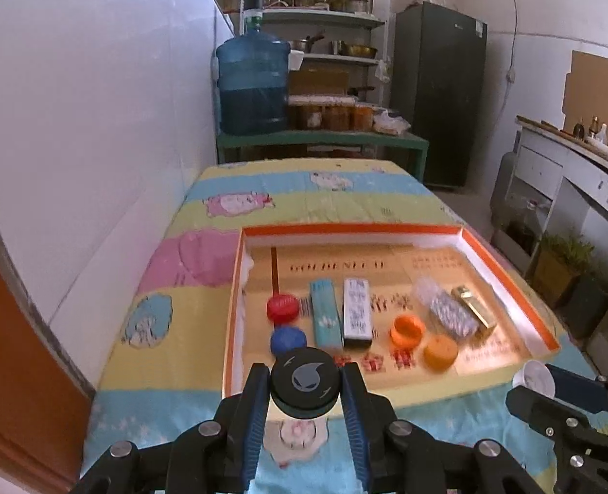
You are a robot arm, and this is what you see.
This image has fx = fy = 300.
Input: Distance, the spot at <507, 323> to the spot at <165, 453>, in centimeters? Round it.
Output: ~33 cm.
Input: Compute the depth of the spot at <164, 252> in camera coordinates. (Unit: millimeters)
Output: ~366 mm.
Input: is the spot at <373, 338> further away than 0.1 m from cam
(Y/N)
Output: Y.
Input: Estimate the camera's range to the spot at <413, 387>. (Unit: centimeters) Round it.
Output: ~17 cm.
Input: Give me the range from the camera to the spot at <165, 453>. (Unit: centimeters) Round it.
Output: ~6 cm.
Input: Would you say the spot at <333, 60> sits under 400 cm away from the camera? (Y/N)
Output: Y.
